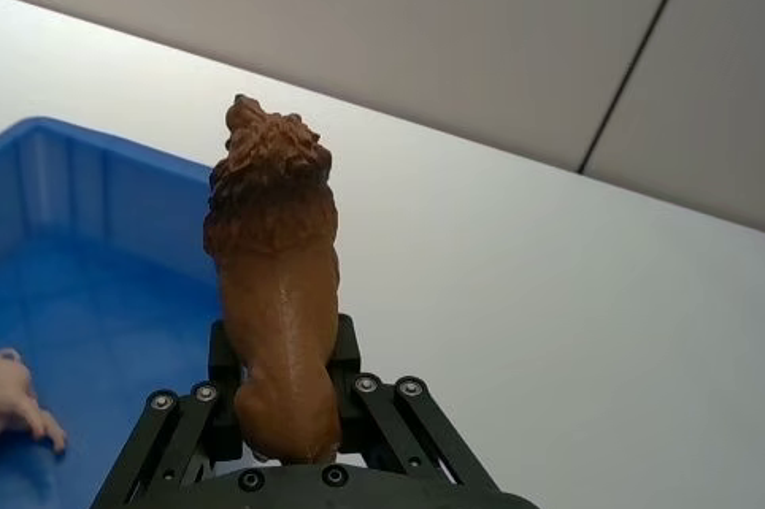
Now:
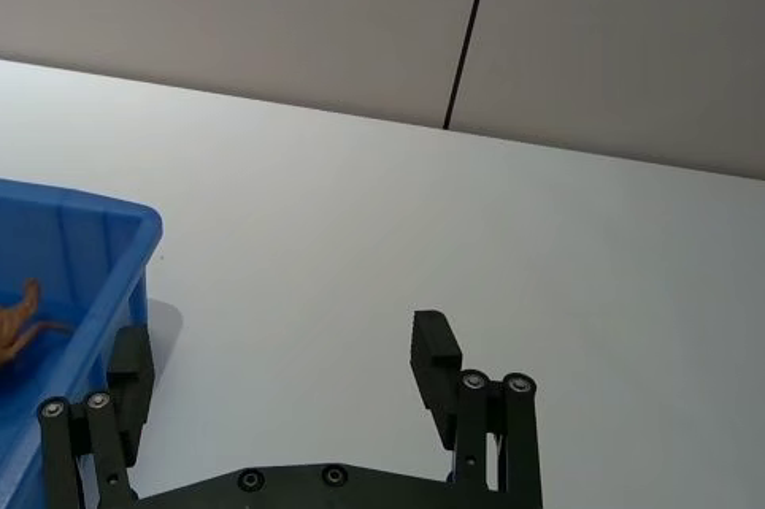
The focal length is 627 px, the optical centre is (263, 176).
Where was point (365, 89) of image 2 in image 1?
[505, 122]
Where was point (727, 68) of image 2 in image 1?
out of view
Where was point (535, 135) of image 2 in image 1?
[677, 195]
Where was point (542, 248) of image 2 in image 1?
[679, 312]
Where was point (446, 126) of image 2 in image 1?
[582, 169]
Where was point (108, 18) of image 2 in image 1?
[262, 16]
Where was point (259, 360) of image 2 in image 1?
[389, 370]
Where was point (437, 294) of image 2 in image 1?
[567, 338]
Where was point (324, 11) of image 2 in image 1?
[478, 40]
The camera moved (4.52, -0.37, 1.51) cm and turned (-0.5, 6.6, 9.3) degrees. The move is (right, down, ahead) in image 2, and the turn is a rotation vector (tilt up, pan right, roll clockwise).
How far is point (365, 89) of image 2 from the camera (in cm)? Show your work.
In image 1: (505, 122)
Lens distortion: small
With the camera's turn undone = (505, 122) rotated by (0.5, -6.6, -9.3) degrees = (414, 87)
Shift in x = 414 − 365 = 49 px
Pixels from centre = 414 − 263 = 151 px
Depth = (focal length × move right − pixels from centre × move ahead) / shift = (627 × 4.52 − 151 × 1.51) / 49 = (2834.04 − 228.01) / 49 = 2606.03 / 49 = 53.2 cm
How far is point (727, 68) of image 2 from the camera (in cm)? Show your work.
In image 1: out of view, so can't triangulate
Depth ≈ 44.3 cm
